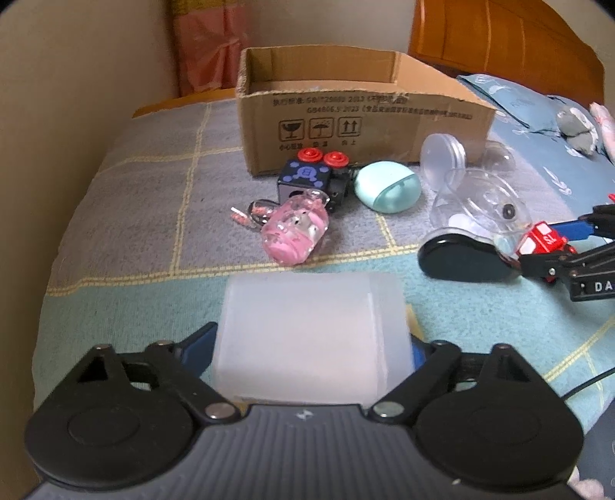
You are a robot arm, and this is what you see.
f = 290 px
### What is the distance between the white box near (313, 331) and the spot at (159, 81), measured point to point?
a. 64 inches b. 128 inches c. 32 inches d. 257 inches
c.

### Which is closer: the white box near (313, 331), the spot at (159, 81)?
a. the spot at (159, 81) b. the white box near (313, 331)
b.

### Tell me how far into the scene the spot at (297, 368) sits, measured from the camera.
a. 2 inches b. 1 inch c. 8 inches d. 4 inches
d.

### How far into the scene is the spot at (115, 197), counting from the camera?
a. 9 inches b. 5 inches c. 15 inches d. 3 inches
a.

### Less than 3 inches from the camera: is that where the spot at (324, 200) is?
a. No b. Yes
a.

